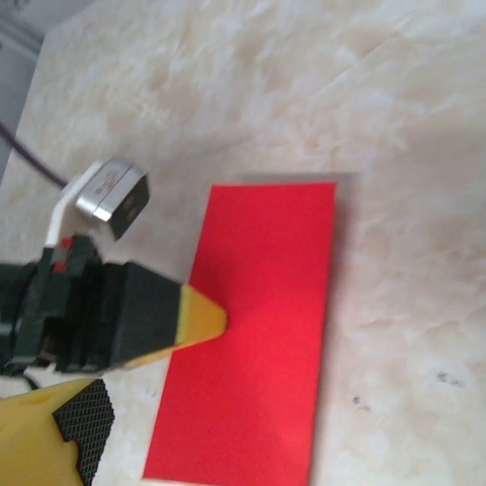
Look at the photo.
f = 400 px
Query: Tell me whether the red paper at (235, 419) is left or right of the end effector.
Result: left
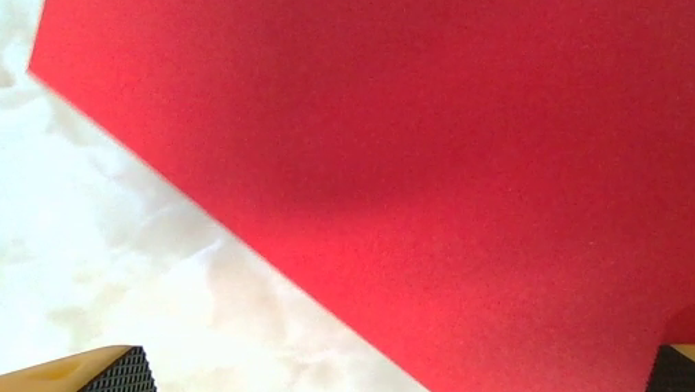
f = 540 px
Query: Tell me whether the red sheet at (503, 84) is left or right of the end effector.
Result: right
